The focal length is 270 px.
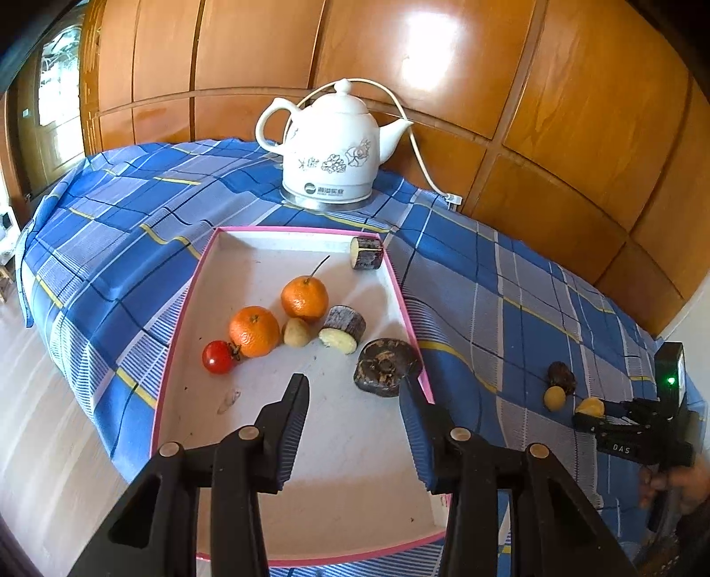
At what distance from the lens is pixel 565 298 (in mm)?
378

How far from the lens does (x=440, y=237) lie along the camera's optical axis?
382 millimetres

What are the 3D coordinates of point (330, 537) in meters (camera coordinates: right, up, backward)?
(-0.014, -0.144, -0.128)

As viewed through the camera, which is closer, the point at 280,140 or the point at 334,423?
the point at 334,423

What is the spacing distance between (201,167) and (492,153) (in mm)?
576

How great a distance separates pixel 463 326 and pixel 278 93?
0.593 metres

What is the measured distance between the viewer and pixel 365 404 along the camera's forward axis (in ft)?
0.649

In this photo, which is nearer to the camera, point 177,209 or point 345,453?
point 345,453

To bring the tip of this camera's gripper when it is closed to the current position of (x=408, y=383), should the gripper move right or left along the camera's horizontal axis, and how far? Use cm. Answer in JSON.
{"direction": "right", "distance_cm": 2.3}

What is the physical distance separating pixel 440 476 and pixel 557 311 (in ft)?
1.362

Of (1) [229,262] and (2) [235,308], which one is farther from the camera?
(1) [229,262]

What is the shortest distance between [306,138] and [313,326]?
0.259 m

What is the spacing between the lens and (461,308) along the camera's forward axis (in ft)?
0.975

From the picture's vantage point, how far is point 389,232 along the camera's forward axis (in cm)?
34.2

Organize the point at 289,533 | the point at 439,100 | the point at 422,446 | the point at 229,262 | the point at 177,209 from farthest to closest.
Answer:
the point at 439,100 > the point at 177,209 > the point at 229,262 > the point at 289,533 > the point at 422,446

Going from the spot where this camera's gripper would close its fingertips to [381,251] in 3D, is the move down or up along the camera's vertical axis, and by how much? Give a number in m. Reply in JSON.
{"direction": "up", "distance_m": 0.095}

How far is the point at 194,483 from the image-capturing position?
2.38 inches

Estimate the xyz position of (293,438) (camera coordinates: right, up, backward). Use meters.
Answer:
(-0.020, -0.044, -0.084)

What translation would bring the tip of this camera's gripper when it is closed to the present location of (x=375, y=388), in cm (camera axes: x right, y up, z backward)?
(1.6, -2.1, -5.7)

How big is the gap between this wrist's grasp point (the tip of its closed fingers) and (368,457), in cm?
8.0

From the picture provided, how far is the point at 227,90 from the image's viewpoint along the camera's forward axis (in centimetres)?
45.2

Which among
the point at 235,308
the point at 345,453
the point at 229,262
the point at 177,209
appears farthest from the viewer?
the point at 177,209

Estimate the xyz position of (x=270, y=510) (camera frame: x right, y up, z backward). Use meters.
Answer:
(-0.052, -0.127, -0.133)

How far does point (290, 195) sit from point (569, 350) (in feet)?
1.551

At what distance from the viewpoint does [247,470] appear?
6.0 cm

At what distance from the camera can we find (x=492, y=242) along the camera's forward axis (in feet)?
1.412

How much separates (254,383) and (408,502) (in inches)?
5.58
